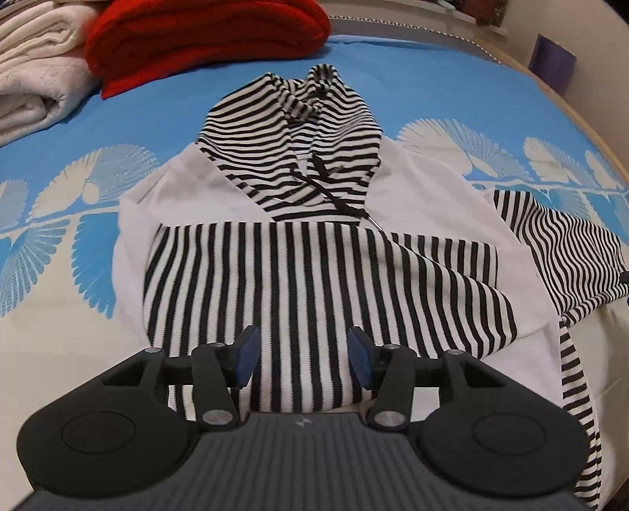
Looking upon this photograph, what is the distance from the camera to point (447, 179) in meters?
0.360

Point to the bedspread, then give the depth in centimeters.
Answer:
(59, 307), 25.3 centimeters

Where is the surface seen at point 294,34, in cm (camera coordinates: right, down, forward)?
(-3.1, -51.7, 51.7)

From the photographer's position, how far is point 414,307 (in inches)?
10.53

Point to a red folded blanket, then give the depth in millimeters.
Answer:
[205, 39], 481 millimeters

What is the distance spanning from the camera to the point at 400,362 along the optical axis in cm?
8.7

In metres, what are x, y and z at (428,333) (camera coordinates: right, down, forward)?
(0.113, 0.067, 0.254)

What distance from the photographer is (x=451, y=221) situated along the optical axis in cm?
32.7

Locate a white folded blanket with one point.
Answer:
(35, 83)

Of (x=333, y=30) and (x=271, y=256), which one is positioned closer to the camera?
(x=271, y=256)

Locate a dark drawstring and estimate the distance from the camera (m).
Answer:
(326, 189), 0.341 m

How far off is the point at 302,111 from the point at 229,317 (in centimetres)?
31.8

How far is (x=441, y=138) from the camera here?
1.418 feet

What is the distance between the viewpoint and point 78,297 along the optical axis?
10.30 inches

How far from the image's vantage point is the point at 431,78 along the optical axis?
572 mm

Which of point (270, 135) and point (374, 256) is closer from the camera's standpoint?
point (374, 256)

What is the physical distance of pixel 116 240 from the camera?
11.24 inches

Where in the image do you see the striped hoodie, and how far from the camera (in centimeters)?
(307, 275), 28.1 centimeters

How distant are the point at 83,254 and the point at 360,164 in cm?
37.5

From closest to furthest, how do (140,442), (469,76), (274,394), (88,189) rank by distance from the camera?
(140,442)
(274,394)
(88,189)
(469,76)

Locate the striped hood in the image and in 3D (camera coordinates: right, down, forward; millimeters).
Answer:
(299, 153), at (-12, -146, 378)

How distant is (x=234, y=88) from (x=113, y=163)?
27.5 cm

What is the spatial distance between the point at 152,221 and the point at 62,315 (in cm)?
16.3
